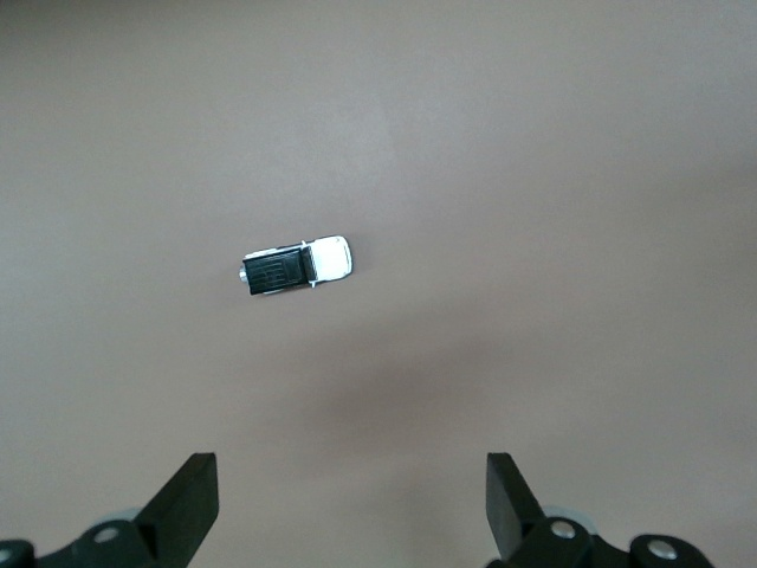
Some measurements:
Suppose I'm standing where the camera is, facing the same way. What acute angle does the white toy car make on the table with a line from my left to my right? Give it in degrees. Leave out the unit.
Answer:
11
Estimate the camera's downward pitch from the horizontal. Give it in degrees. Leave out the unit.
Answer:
82
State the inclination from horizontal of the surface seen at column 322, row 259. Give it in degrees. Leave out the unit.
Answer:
18
